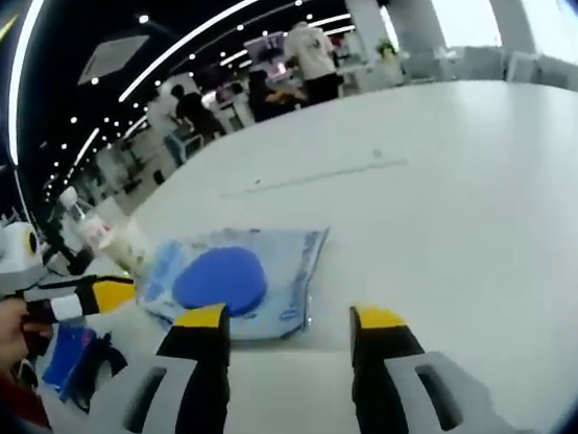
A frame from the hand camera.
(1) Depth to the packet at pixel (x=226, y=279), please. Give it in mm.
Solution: 190 mm
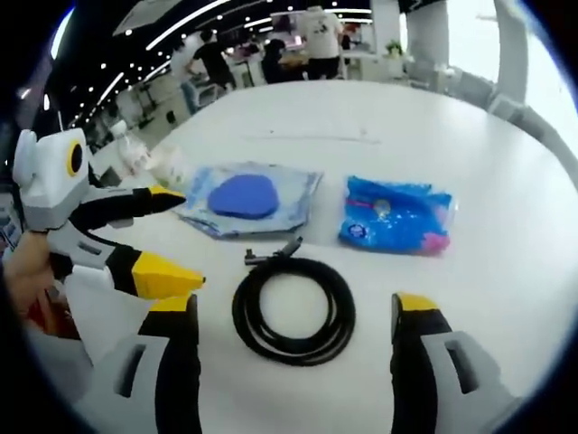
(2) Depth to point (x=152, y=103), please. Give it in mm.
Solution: 3224 mm
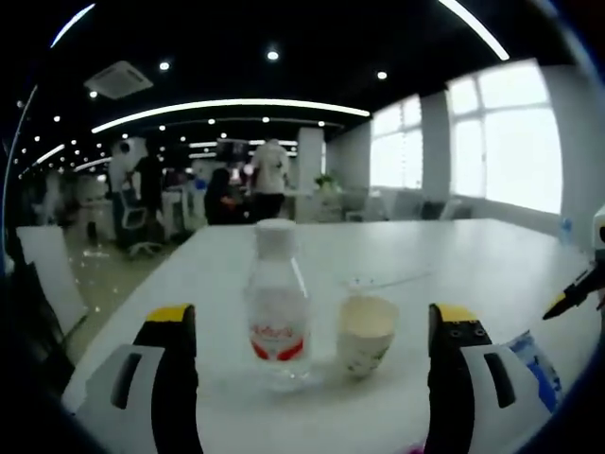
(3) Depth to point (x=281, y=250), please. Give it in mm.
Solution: 131 mm
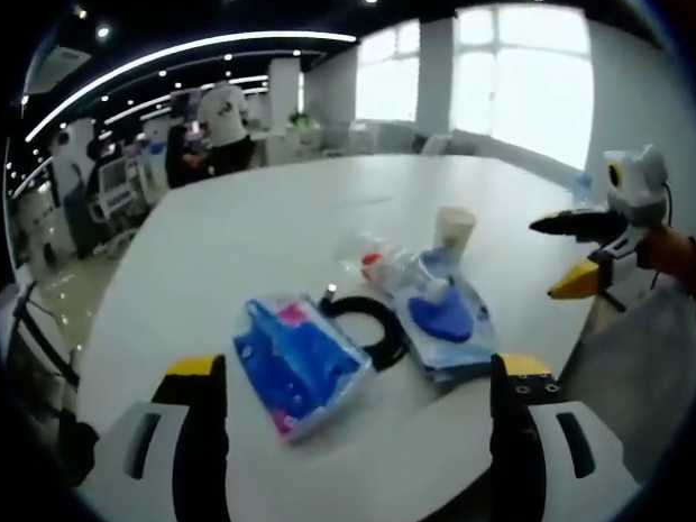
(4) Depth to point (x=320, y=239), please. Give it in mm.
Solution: 442 mm
